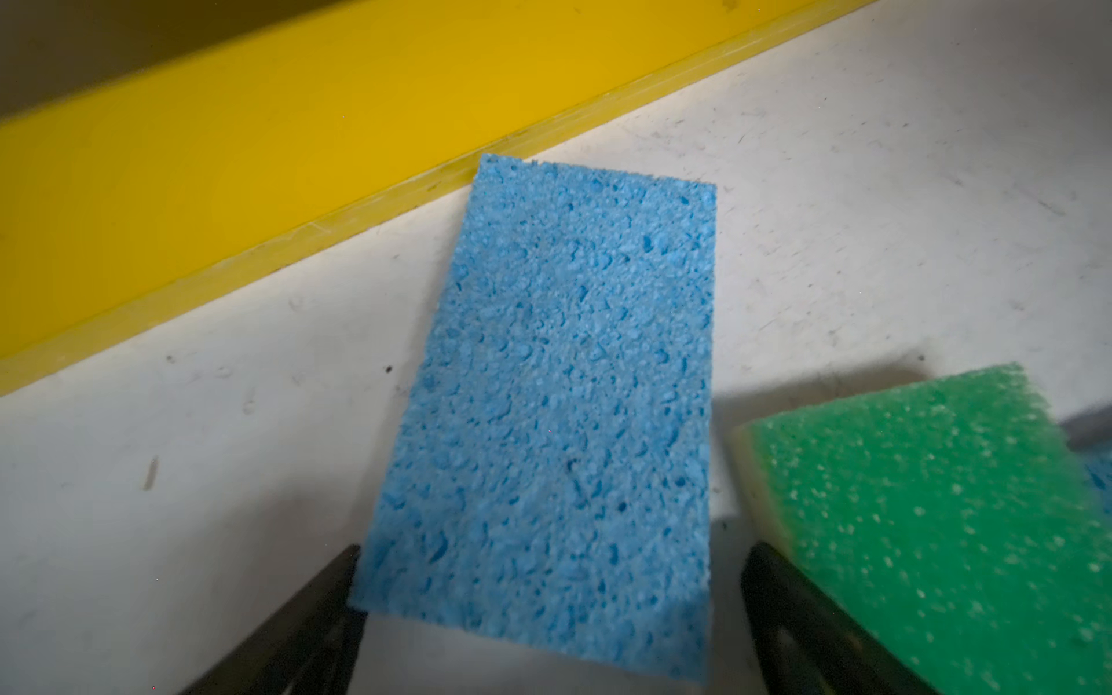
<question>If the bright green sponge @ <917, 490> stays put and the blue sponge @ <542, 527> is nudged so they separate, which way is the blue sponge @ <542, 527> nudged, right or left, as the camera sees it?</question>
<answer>left</answer>
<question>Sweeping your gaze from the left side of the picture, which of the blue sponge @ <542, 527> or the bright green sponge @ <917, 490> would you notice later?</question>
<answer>the bright green sponge</answer>
